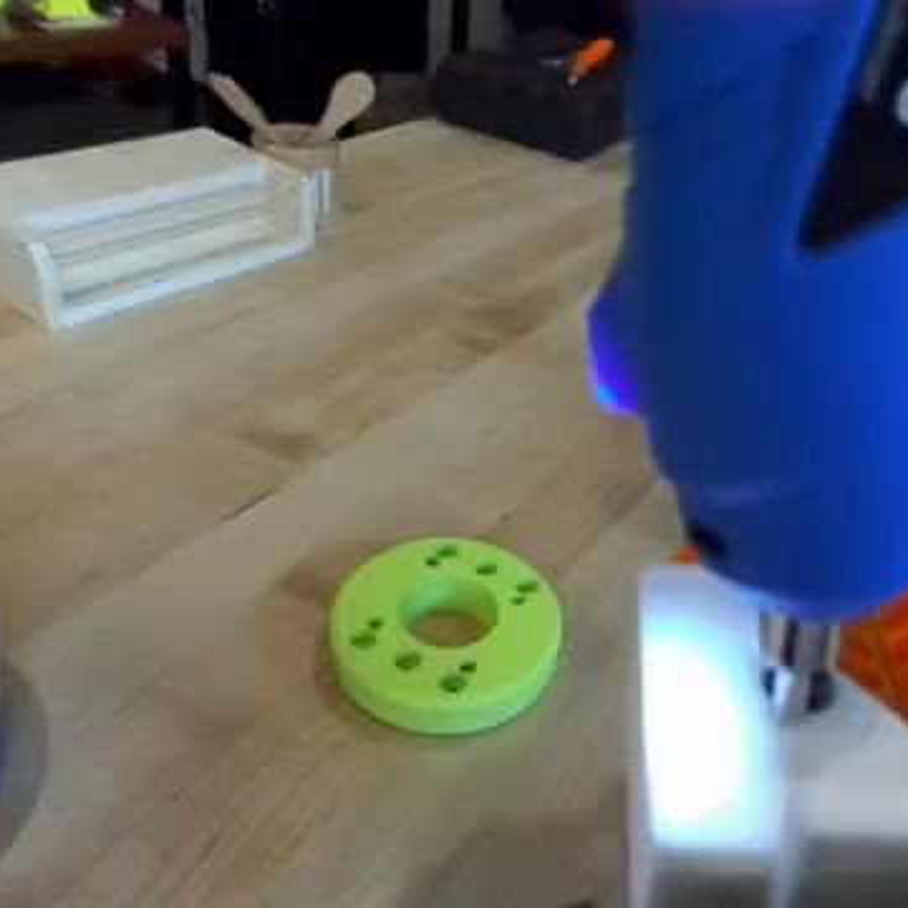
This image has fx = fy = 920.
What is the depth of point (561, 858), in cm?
30.8
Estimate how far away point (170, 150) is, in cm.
62.3
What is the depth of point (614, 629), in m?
0.395
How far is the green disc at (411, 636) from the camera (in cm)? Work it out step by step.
Physical size ≈ 8.9 cm
Edge pixels: (329, 636), (561, 636)
Size in the image = 561 - 329 = 232 px
Depth = focal length · physical size / size in the image = 920 · 8.9 / 232 = 35.3 cm
